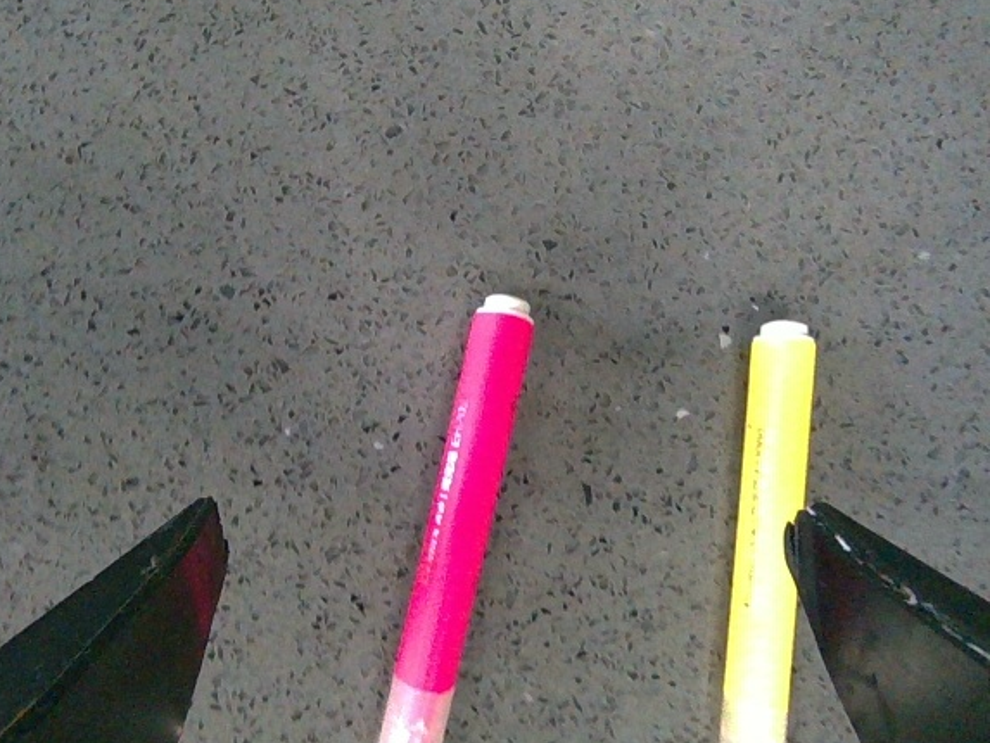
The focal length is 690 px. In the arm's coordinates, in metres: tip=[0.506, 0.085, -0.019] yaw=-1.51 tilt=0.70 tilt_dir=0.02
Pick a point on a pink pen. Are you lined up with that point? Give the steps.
Pink pen: pixel (470, 505)
Where the gripper would land, going straight down: (458, 509)
Error right in the picture ~ 0.002 m
Error up in the picture ~ 0.002 m
Picture right, in the arm's axes = (cos(yaw), sin(yaw)) = (cos(-1.51), sin(-1.51)) = (0.061, -0.998)
Picture up, in the arm's axes = (-sin(yaw), cos(yaw)) = (0.998, 0.061)
Move = error right * picture right + error up * picture up = 0.002 * (0.061, -0.998) + 0.002 * (0.998, 0.061) = (0.002, -0.002) m
Goal = tip + move = (0.506, 0.085) + (0.002, -0.002) = (0.508, 0.083) m
Distance to move = sqrt(0.002**2 + (-0.002)**2) = 0.003 m
Lined up (within 0.02 m)? 0.003 < 0.02, so yes
